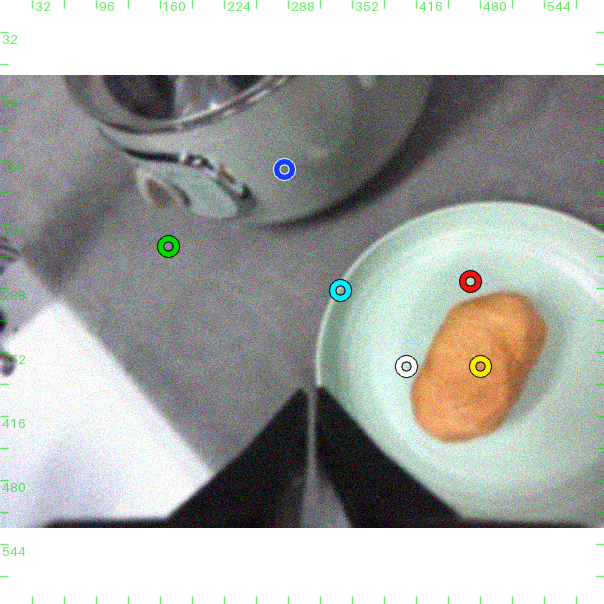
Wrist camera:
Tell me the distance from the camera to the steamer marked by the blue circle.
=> Looks like 26.8 cm.
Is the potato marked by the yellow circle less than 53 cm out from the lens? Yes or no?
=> Yes.
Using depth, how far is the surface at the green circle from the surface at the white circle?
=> Close to 24.3 cm.
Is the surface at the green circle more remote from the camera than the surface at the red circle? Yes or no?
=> Yes.
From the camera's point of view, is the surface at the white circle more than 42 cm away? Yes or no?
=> No.
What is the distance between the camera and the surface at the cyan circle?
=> It's 29.2 cm away.
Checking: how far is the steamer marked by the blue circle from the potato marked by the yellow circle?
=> 16.3 cm or so.
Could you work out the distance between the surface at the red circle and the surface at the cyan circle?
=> It comes to 8.6 cm.
